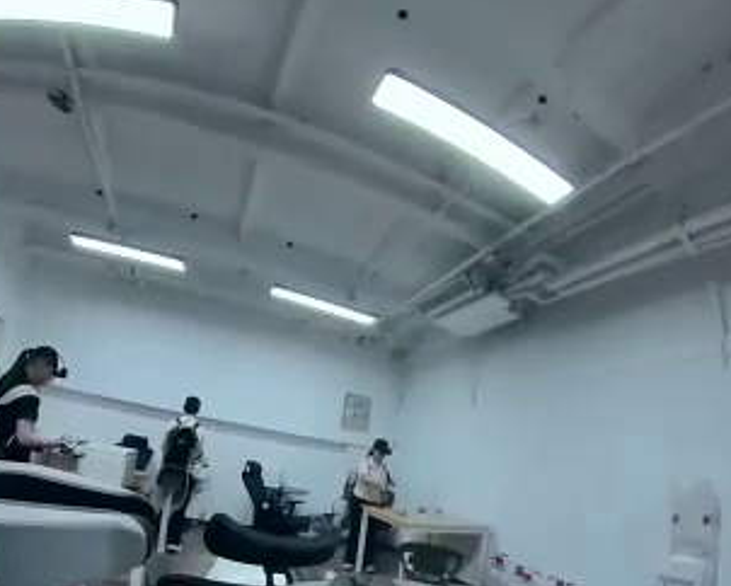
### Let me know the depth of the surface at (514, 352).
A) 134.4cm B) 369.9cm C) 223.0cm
B)

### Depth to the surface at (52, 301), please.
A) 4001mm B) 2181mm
A)

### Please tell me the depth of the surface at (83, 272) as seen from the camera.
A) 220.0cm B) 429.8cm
B)

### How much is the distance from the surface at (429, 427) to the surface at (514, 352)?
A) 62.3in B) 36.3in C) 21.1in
A)

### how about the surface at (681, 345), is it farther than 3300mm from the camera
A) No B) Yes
A)

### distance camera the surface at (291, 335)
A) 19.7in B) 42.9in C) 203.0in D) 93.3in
C)

